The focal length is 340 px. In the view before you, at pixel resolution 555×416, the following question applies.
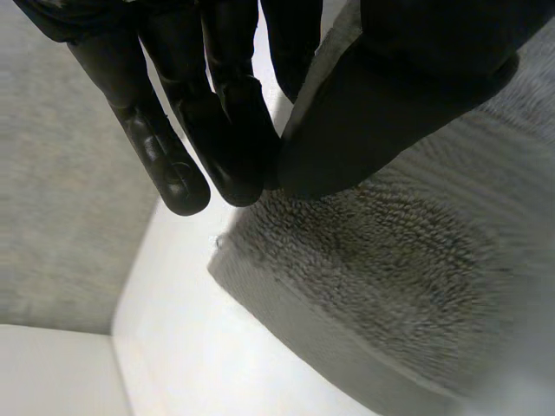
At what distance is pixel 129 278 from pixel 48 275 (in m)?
0.13

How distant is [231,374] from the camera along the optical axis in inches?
12.31

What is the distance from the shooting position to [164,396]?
0.40 metres

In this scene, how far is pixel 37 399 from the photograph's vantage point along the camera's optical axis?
431mm

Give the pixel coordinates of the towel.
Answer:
[408,287]

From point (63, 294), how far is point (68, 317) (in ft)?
0.15

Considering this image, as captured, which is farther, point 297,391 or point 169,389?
point 169,389

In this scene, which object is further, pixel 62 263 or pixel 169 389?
pixel 62 263

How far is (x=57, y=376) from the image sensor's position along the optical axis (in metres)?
0.48

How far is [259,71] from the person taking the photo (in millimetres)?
465

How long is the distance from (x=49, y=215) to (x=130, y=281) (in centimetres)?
17.9

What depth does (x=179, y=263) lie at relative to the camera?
47.4 centimetres

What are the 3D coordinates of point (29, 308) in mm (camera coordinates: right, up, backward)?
(-428, -169, -581)

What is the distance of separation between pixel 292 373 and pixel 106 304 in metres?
0.52

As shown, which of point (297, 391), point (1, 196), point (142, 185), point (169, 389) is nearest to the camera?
point (297, 391)

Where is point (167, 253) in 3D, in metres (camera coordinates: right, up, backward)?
(-0.170, -0.066, -0.523)

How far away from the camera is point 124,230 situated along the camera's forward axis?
64.0cm

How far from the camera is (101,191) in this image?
23.88 inches
